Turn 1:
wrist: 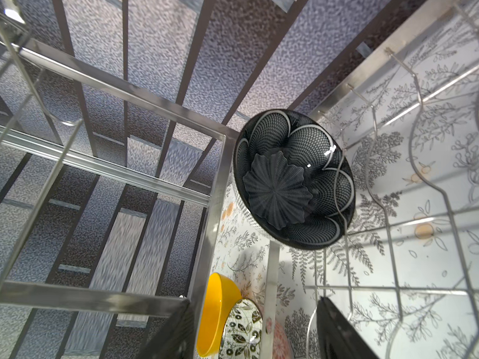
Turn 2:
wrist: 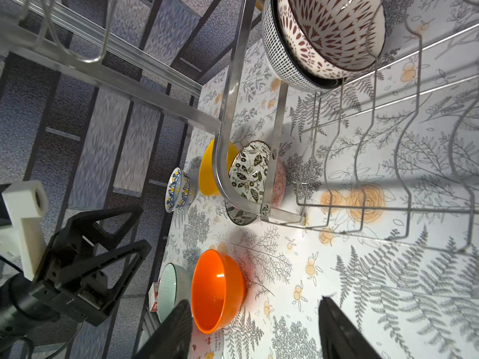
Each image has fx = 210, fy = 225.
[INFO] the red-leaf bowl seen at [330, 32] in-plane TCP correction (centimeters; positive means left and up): [-8.2, 12.8]
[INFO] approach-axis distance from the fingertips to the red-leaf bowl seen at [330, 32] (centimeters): 21.4
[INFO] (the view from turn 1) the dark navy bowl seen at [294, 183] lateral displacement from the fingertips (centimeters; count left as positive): -4.1
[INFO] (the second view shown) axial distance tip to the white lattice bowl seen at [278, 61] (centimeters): 16.4
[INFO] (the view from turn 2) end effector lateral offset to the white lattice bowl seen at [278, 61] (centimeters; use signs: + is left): -2.2
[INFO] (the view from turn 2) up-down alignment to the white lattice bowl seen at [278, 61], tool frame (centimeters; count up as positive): 10.0
